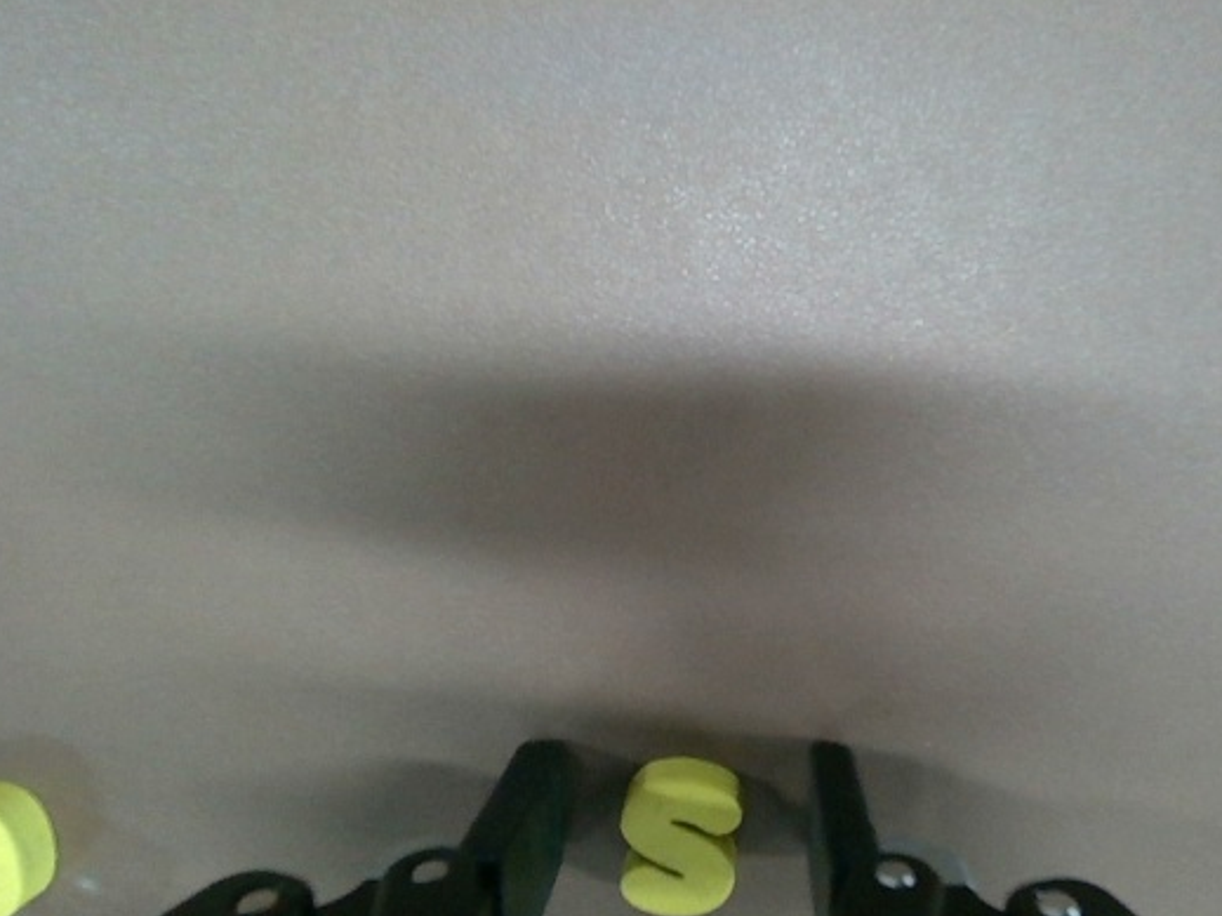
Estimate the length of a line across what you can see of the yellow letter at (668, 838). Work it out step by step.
True size ≈ 1.8 cm
Edges: (627, 838), (733, 838)
Size in pixels = 733 - 627 = 106 px
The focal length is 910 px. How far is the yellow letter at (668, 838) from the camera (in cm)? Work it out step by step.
Depth = focal length · true size / size in pixels = 910 · 1.8 / 106 = 15.5 cm
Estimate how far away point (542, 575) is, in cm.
15.1
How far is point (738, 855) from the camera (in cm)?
15.8
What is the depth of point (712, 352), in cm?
14.6
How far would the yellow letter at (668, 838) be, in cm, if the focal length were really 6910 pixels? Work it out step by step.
Depth = focal length · true size / size in pixels = 6910 · 1.8 / 106 = 117.3 cm
